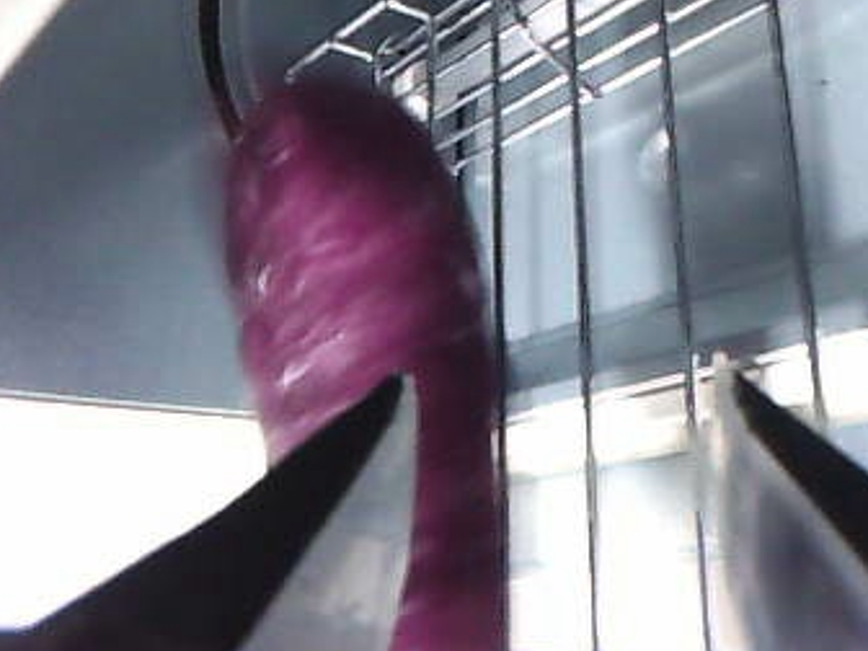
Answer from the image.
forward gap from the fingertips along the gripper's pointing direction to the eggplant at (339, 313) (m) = 0.073
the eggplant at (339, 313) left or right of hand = left
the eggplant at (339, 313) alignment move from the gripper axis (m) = left 0.041, down 0.022
